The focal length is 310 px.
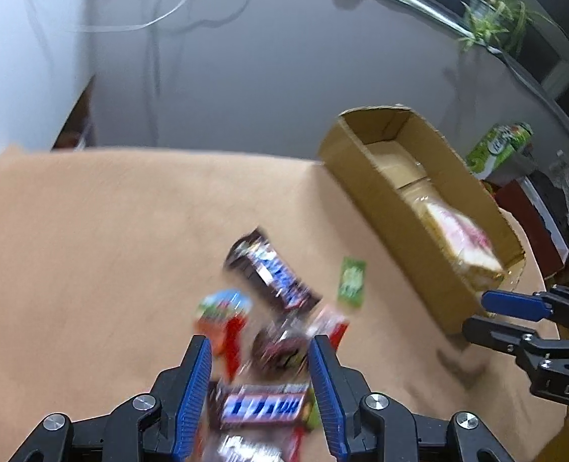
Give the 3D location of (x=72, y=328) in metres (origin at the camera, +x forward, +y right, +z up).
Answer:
(0.179, -0.155, -0.068)

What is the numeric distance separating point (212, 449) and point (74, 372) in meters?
0.111

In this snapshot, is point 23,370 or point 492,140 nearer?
point 23,370

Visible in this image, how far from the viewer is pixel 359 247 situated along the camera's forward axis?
0.993 feet

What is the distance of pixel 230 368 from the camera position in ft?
0.648

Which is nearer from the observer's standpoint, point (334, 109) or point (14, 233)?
point (14, 233)

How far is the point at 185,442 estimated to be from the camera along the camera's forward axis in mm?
64

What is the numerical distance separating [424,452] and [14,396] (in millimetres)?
251

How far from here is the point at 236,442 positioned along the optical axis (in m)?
0.156

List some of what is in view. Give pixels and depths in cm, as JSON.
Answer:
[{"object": "bench", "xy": [75, 252], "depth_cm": 21.0}]

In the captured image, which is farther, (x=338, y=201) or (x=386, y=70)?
(x=386, y=70)

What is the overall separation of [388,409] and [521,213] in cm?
95.6

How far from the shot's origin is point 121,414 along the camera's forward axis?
61mm

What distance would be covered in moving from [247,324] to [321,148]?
0.217 m

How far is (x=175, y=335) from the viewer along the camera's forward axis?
20.4 centimetres

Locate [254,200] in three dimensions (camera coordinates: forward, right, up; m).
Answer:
(0.292, -0.028, 0.029)

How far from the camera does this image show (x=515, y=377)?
283mm

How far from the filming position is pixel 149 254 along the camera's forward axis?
0.230 m
